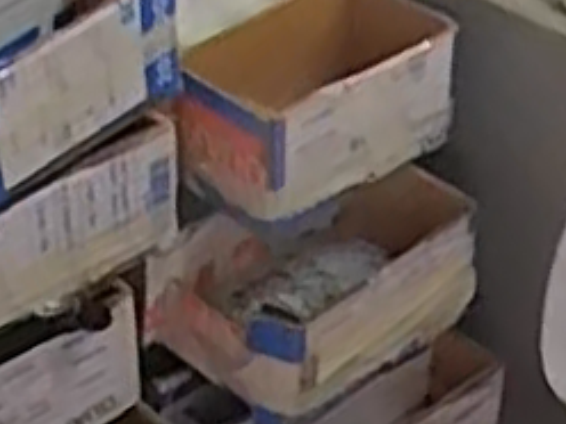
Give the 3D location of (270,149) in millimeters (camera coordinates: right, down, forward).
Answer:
(-6, -33, 713)

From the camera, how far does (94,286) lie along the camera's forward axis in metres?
0.71

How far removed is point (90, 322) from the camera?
70.8 centimetres

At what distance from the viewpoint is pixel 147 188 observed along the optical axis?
2.307 feet

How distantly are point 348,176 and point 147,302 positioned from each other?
13.1cm

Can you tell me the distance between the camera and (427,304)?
76.2cm

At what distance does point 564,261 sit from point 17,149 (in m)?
0.37

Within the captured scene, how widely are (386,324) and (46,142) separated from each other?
21.9 cm

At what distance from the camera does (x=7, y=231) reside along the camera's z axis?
65.0 cm

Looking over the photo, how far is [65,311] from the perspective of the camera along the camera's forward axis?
699 millimetres

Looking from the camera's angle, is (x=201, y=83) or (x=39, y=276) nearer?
(x=39, y=276)

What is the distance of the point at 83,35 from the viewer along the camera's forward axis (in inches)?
24.87

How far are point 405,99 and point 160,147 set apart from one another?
0.15 metres

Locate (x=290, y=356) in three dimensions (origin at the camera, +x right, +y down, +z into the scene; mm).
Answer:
(4, 75, 705)

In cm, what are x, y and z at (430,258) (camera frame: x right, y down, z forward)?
(8.1, 2.6, 74.7)

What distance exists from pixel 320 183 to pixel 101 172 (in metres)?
0.13

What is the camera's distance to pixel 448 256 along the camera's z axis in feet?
2.48

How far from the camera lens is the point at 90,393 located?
0.73 metres

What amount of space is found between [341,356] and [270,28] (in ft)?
0.66
